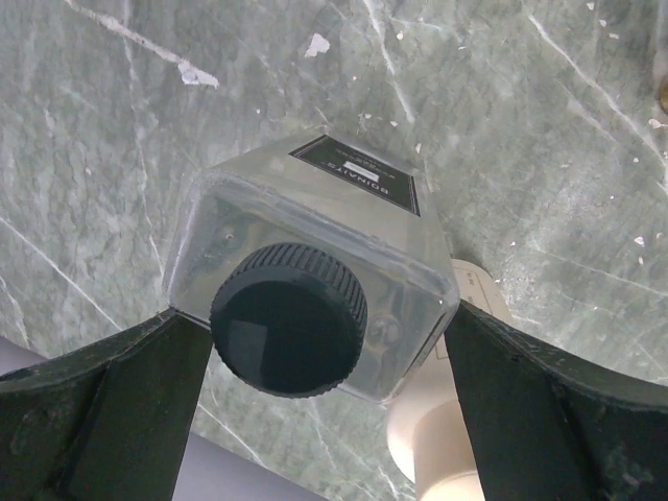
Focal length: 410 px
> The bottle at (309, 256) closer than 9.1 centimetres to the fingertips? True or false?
True
